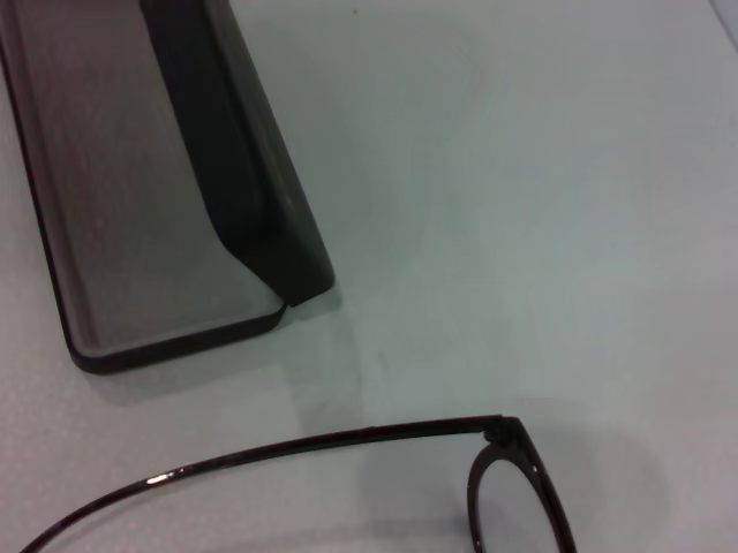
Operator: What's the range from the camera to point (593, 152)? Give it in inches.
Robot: 14
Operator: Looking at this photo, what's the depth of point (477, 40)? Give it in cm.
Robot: 37
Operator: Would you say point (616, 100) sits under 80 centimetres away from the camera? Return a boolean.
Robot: true
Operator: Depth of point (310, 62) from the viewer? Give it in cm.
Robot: 33
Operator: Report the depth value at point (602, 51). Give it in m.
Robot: 0.39
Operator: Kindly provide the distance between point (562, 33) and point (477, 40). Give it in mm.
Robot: 55
